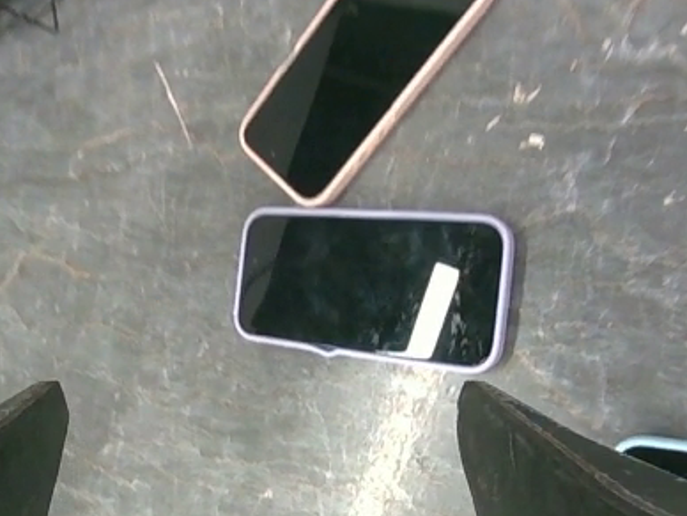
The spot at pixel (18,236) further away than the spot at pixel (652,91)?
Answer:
Yes.
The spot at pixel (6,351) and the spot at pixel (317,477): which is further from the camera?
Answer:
The spot at pixel (6,351).
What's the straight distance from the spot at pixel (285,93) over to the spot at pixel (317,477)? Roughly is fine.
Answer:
22 cm.
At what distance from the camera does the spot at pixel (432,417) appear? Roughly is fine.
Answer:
35 cm.
